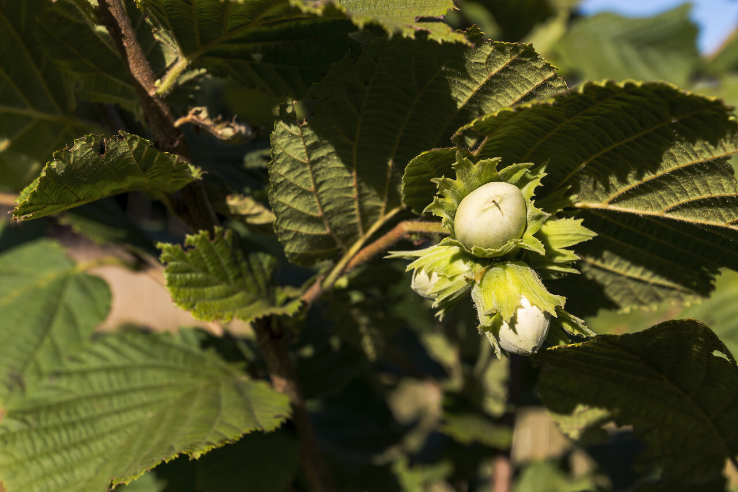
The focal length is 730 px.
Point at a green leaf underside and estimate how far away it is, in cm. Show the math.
Position in the image: (384, 133)
Endpoints: (276, 215), (515, 44)
Size in the image = √((515 − 276)² + (215 − 44)²) = 294 px
Physical size ≈ 7.7 cm
Distance = focal length × physical size ÷ size in the image = 730 × 7.7 ÷ 294 = 19.1 cm
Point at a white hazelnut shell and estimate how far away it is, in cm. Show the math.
Position in the image: (490, 216)
Endpoints: (456, 238), (522, 196)
Size in the image = √((522 − 456)² + (238 − 196)²) = 78 px
Physical size ≈ 1.8 cm
Distance = focal length × physical size ÷ size in the image = 730 × 1.8 ÷ 78 = 16.8 cm
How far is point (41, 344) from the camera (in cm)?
28.1
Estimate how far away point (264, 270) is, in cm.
23.3
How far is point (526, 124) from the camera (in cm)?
17.5
